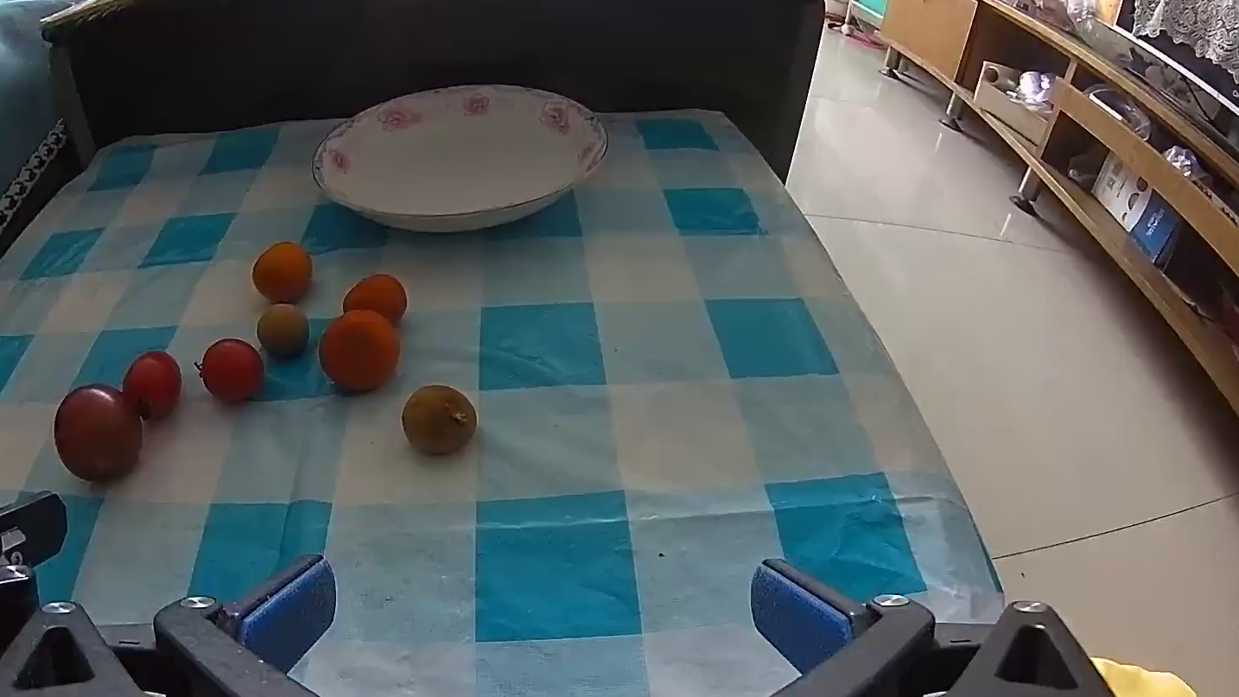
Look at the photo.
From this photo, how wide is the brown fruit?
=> 2.9 cm
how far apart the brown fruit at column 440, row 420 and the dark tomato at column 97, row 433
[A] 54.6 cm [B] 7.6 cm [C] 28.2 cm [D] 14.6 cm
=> [D]
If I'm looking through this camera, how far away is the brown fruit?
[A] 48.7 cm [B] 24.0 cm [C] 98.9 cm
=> [B]
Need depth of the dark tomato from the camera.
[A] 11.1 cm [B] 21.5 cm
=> [B]
